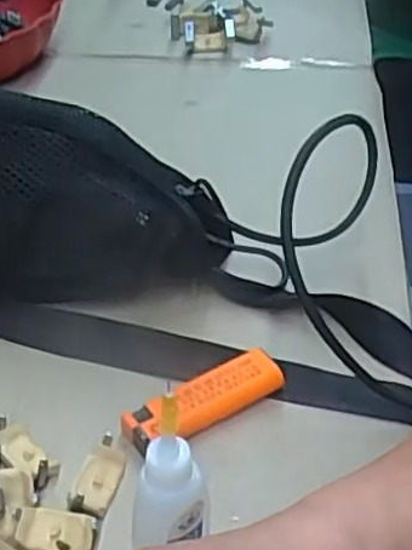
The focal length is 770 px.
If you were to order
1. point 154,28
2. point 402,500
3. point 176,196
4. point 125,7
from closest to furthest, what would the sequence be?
point 402,500
point 176,196
point 154,28
point 125,7

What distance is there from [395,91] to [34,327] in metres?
0.636

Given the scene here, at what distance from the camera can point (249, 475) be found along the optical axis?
341 mm

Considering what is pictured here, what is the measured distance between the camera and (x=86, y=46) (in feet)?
2.353

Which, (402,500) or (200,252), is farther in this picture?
(200,252)

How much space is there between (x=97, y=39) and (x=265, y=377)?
47.7 cm

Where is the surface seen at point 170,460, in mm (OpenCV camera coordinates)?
(-13, 67, 271)

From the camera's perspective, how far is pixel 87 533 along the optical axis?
0.303 meters

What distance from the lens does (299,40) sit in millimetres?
698

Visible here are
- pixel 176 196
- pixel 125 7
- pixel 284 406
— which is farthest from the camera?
pixel 125 7

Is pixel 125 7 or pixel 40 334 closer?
pixel 40 334

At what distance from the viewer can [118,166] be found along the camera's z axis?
407 millimetres

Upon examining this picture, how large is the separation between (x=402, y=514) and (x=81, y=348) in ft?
0.645

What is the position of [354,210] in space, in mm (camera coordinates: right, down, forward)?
(83, -36, 446)

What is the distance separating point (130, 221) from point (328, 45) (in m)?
0.366

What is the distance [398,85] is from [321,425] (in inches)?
24.67

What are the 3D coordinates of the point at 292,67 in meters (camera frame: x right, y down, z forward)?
(0.072, -0.175, 0.680)

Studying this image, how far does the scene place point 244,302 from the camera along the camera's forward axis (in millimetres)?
429

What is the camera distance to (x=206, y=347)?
39.5cm

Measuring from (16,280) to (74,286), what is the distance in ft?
0.100

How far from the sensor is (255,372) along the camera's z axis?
374 millimetres

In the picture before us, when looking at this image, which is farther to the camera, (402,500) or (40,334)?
(40,334)

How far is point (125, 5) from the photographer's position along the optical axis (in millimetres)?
837
